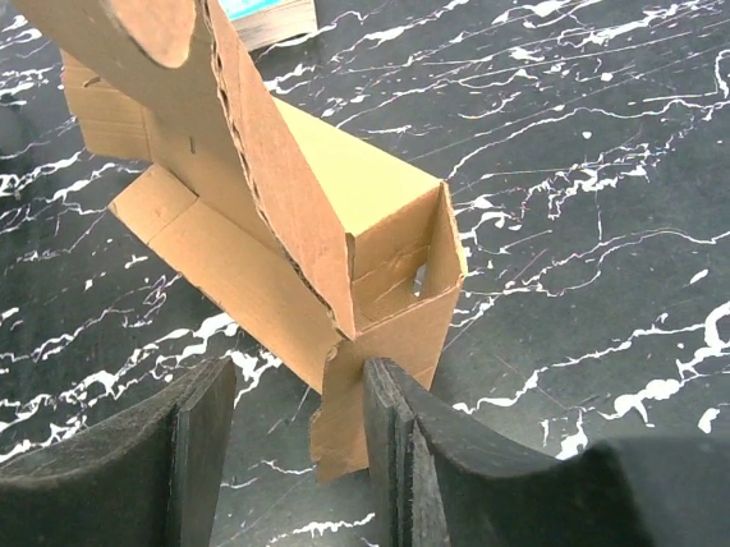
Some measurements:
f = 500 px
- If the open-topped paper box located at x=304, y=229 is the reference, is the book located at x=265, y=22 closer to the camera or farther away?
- farther
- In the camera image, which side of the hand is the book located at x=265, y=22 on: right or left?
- left
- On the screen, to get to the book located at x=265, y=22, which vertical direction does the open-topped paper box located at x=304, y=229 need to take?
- up
